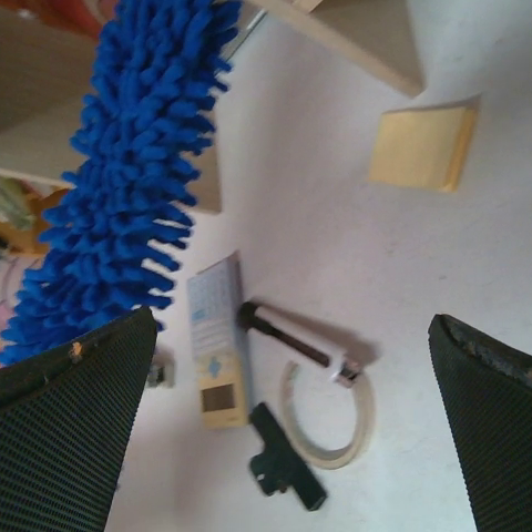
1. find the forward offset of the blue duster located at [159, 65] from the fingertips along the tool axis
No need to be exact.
It's 0.14 metres.
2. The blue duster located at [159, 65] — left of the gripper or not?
Yes.
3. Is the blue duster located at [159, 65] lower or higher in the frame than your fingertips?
The blue duster located at [159, 65] is higher in the frame.
